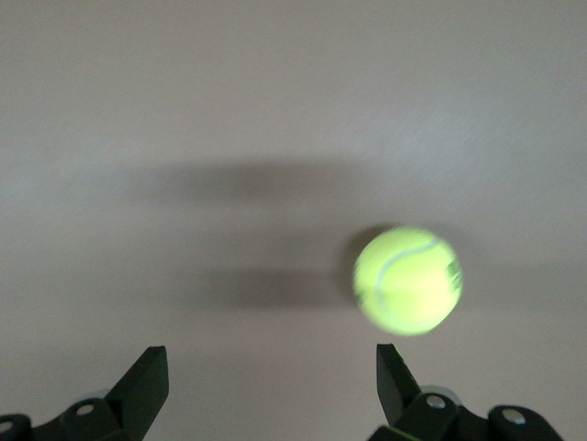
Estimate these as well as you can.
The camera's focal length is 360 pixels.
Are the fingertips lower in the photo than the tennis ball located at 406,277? Yes.
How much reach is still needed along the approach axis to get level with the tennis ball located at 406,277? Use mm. 57 millimetres forward.
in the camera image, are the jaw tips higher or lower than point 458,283 In the camera image, the jaw tips appear lower than point 458,283.
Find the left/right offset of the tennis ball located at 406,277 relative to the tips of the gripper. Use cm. Probably 8 centimetres right.
